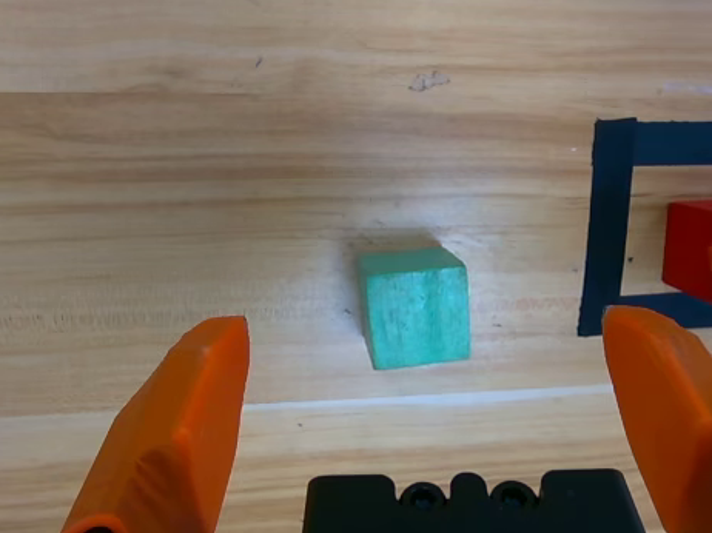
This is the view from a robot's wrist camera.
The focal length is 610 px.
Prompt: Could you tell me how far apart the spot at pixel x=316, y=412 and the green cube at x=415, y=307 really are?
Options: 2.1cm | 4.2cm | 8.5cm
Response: 8.5cm

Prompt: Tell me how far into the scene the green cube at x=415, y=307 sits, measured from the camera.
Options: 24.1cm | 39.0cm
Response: 24.1cm

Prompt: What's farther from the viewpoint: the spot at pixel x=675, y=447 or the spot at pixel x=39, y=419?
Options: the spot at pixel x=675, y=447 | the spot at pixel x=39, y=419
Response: the spot at pixel x=39, y=419

